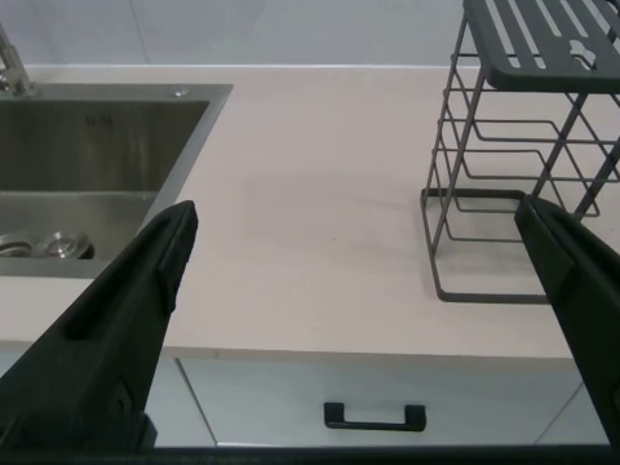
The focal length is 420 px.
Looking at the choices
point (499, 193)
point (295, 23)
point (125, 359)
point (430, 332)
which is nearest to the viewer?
point (125, 359)

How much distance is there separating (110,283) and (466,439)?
0.433 m

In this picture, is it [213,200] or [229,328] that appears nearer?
[229,328]

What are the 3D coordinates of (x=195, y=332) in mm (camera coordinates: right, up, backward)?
(-92, -81, -344)

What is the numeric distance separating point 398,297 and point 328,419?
0.138m

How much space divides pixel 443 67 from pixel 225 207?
50.1 centimetres

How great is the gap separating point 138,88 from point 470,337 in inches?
24.99

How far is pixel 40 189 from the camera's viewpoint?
765 millimetres

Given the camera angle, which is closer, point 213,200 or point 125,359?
point 125,359

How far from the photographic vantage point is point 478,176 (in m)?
0.481

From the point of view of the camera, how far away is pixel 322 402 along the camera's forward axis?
373 mm

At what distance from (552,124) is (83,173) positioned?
29.24 inches

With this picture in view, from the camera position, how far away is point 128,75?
2.471ft

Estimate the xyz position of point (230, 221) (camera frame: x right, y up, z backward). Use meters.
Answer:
(-0.083, 0.011, -0.443)

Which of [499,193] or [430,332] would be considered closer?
[430,332]

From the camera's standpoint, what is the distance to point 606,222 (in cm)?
41.6

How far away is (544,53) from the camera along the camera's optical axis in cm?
24.7

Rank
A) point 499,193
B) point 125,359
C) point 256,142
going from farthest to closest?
point 256,142, point 499,193, point 125,359

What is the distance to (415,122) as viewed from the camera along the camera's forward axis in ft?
1.941

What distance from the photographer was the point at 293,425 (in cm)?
41.6

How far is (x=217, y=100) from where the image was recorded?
656 millimetres

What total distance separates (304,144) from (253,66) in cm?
28.8

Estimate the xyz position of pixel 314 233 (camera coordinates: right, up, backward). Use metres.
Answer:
(0.004, -0.001, -0.424)
